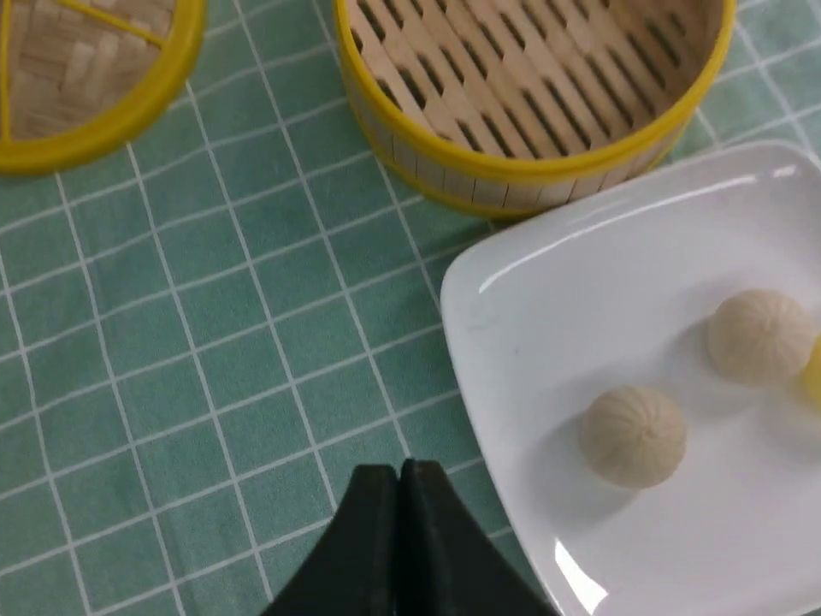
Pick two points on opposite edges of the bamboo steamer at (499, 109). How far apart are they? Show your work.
Real span ≈ 18.6 cm
Endpoints: (352, 109), (694, 109)
Span in the image = 694 - 352 = 342 px
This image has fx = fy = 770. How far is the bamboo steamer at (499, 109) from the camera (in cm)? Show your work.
Depth = focal length * real span / span in the image = 770 * 18.6 / 342 = 41.9 cm
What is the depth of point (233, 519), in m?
0.43
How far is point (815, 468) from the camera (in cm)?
40.9
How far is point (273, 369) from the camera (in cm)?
45.3
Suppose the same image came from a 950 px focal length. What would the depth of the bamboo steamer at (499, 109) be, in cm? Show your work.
Depth = focal length * real span / span in the image = 950 * 18.6 / 342 = 51.7 cm
